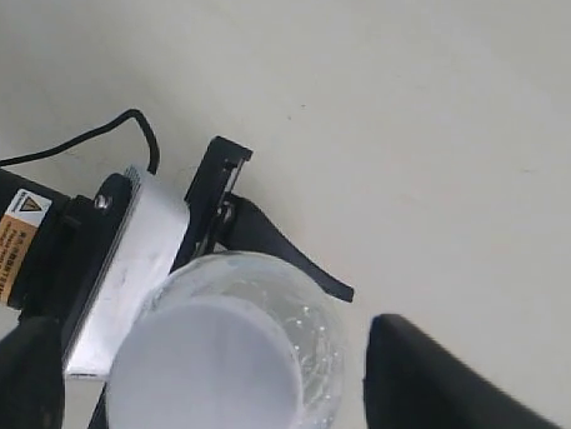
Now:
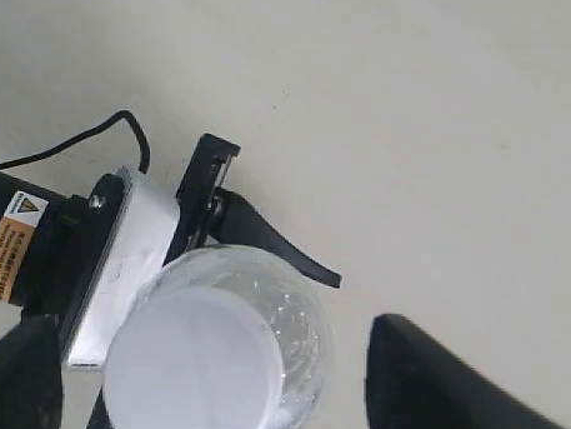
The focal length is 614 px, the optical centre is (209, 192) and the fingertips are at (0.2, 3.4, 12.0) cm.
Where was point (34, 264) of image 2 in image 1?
[34, 265]
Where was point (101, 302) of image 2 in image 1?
[105, 307]
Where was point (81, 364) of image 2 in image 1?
[80, 374]
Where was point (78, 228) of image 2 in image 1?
[82, 229]
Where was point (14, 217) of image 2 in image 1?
[16, 215]
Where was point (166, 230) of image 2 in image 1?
[175, 235]
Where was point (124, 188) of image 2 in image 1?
[131, 189]
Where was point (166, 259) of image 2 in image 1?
[174, 265]
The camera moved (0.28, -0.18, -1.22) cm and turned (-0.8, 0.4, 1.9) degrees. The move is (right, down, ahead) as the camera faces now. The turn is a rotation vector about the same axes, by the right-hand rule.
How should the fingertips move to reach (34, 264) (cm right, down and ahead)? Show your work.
Match in image 1: (34, 265)
Lens distortion: small
Without the rotation = (34, 265) rotated by (0.8, -0.4, -1.9) degrees = (32, 262)
Parallax in x = 32 - 34 = -2 px, too small to triangulate
Depth ~ 26.6 cm
Right of the camera = (x - centre x) * depth / focal length = (34 - 209) * 26.6 / 614 = -7.6 cm
Down from the camera = (y - centre y) * depth / focal length = (264 - 192) * 26.6 / 614 = 3.1 cm
Offset = (right, down, depth) - fingertips = (-7.6, 3.1, 26.6) - (0.2, 3.4, 12.0) = (-7.8, -0.3, 14.6) cm
Would closing now pinch that exact spot? no
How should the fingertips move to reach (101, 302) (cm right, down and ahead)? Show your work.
Match in image 1: (105, 307)
Lens distortion: small
Without the rotation = (105, 307) rotated by (0.8, -0.4, -1.9) degrees = (105, 302)
Parallax in x = 105 - 101 = 4 px, too small to triangulate
Depth ~ 21.4 cm
Right of the camera = (x - centre x) * depth / focal length = (101 - 209) * 21.4 / 614 = -3.8 cm
Down from the camera = (y - centre y) * depth / focal length = (302 - 192) * 21.4 / 614 = 3.8 cm
Offset = (right, down, depth) - fingertips = (-3.8, 3.8, 21.4) - (0.2, 3.4, 12.0) = (-4.0, 0.4, 9.4) cm
Would closing now pinch that exact spot? no
